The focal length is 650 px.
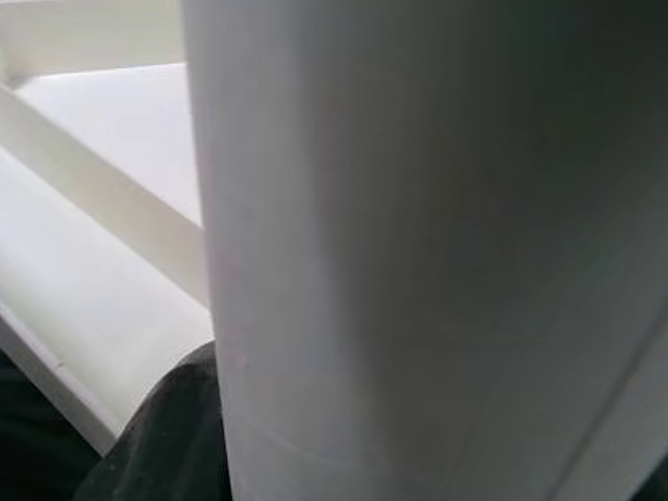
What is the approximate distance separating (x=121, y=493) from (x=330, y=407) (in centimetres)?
2.3

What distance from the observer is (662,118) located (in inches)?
1.76

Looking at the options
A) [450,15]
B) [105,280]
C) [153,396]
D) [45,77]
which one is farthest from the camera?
[45,77]

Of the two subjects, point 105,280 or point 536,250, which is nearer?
point 536,250

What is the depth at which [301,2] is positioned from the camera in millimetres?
45

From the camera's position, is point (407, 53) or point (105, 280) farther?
point (105, 280)

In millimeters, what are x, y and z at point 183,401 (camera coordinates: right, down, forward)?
(-16, 16, 65)

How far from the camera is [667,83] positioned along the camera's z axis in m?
0.043

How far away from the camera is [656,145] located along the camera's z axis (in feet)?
0.149

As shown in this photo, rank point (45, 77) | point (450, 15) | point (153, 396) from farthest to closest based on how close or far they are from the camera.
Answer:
point (45, 77) > point (153, 396) > point (450, 15)

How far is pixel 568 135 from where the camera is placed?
4.5 cm

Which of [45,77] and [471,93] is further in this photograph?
[45,77]

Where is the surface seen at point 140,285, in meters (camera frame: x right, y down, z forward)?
(-0.050, 0.009, 0.163)

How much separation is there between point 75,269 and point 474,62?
148 millimetres

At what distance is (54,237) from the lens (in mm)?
179

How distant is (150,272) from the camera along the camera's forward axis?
0.167m

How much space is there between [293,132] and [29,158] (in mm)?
184

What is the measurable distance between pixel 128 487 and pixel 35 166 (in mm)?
172

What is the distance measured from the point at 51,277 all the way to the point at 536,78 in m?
0.149

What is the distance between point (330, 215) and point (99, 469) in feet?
0.112

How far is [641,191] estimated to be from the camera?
1.86 inches

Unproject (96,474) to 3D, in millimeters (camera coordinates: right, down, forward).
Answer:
(-23, 22, 60)

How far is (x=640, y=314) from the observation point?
53mm
